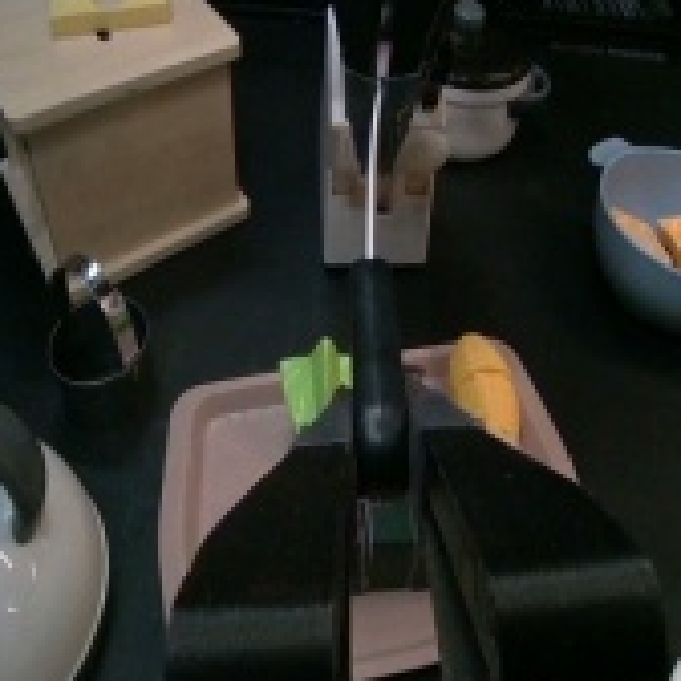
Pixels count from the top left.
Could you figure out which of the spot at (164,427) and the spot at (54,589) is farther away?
the spot at (164,427)
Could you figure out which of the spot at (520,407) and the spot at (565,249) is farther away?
the spot at (565,249)
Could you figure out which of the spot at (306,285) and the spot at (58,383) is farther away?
the spot at (306,285)
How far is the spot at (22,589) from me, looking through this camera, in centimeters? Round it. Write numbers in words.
twenty-eight centimetres
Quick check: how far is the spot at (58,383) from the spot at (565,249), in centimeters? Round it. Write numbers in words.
thirty-nine centimetres
